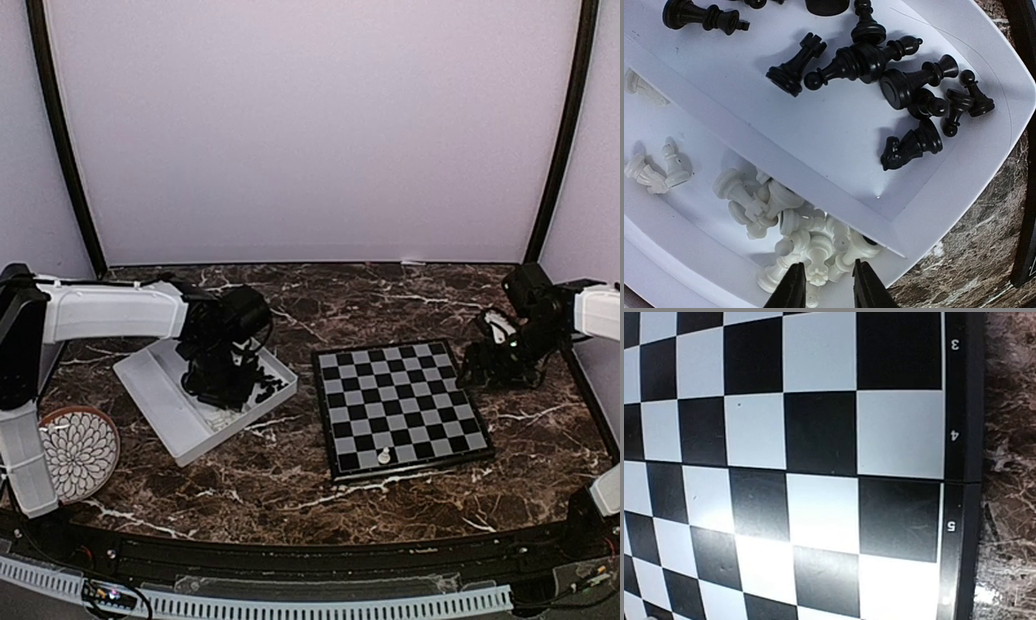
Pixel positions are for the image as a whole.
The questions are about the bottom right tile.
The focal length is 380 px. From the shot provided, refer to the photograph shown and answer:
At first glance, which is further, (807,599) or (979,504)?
(807,599)

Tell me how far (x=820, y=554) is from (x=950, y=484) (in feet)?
0.207

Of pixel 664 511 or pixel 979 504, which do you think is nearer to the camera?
pixel 979 504

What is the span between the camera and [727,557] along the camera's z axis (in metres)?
0.183

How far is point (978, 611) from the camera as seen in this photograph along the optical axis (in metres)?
0.150

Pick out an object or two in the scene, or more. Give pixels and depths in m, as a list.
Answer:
- board (791, 422): 0.153 m

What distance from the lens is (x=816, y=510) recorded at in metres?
0.155

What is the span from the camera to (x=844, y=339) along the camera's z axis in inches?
5.40

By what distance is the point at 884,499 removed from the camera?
0.465 feet

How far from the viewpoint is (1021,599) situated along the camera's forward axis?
5.54 inches

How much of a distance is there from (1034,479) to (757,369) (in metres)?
0.120

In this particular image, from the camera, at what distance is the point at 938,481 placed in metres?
0.132

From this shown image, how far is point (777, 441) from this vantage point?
0.157 metres

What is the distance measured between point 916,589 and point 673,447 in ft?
0.443

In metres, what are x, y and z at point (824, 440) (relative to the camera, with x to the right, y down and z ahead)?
(-0.002, -0.010, 0.148)

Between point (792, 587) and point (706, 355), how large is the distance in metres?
0.113

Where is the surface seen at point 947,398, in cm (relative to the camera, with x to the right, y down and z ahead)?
(4.0, -2.3, 12.5)

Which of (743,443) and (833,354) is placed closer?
(833,354)
